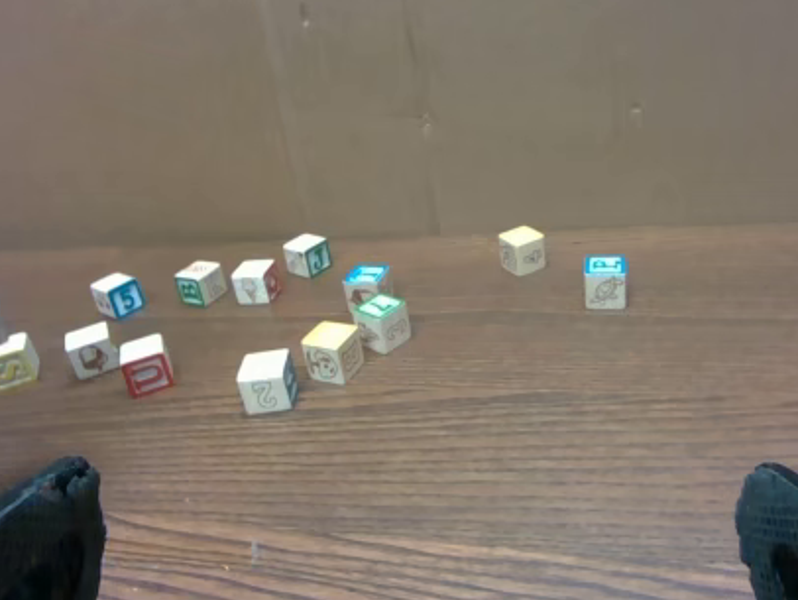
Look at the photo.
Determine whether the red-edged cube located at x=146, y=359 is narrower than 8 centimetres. yes
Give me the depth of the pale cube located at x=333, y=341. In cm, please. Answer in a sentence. I'd estimate 43.8 centimetres.
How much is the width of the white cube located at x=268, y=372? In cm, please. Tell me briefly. Looks like 3.6 centimetres.
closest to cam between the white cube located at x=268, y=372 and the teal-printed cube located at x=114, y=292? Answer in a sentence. I'd say the white cube.
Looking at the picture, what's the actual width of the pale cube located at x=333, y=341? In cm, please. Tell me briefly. 4.1 centimetres, roughly.
